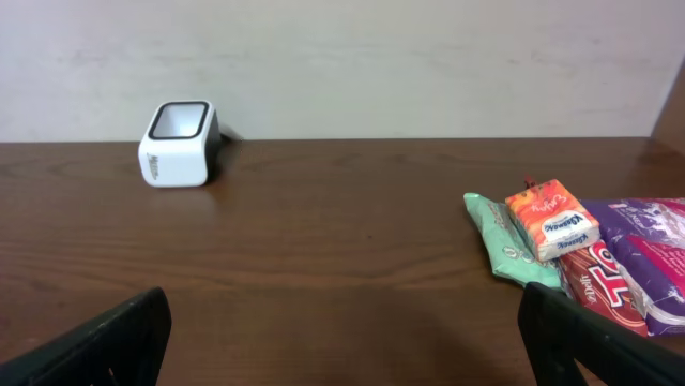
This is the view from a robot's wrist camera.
If the gripper moves 7 centimetres in the direction it points, is it still short of the red wrapper seen at [599, 287], or not? yes
sideways offset the pale green packet seen at [503, 250] vs gripper
Tell me briefly. Maybe 15.1 centimetres to the right.
fingers to the small orange carton seen at [550, 221] how far
Tell me briefly. Looks like 29.0 centimetres.
Tell me the distance from the viewpoint to the purple pouch seen at [653, 246]. Tell me briefly. 28.7 centimetres, roughly.
if the hand moves 40 centimetres straight ahead, does it still fall short of the pale green packet seen at [503, 250] no
